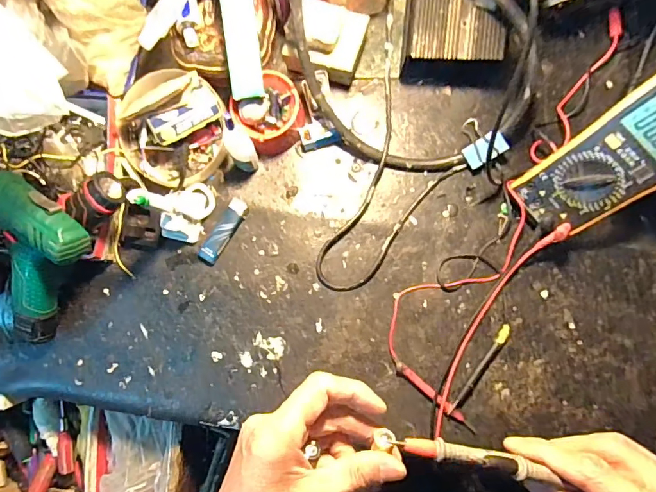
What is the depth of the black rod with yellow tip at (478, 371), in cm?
50.6
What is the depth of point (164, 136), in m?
0.51
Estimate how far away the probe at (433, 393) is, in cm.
51.1
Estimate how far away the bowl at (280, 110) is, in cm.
52.9
